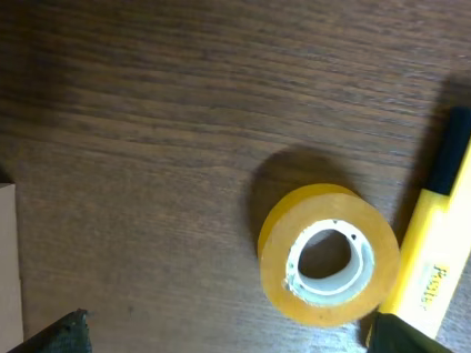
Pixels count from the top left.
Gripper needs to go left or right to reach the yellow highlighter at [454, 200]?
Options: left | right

right

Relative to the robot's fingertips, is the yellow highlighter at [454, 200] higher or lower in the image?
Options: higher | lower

higher

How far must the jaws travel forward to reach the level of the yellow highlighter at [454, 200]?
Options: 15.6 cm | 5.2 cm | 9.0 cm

5.2 cm

